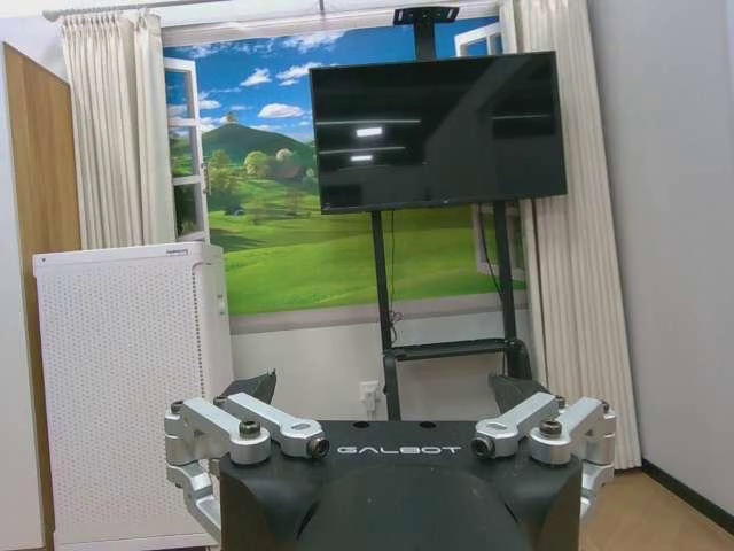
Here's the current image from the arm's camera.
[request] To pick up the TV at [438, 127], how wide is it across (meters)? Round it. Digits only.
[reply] 0.56
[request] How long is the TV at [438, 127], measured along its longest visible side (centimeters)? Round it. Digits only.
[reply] 94
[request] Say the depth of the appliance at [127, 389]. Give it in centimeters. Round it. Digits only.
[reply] 144
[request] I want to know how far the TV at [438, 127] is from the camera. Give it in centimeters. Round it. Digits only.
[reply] 170
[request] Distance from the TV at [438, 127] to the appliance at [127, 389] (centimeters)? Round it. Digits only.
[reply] 143
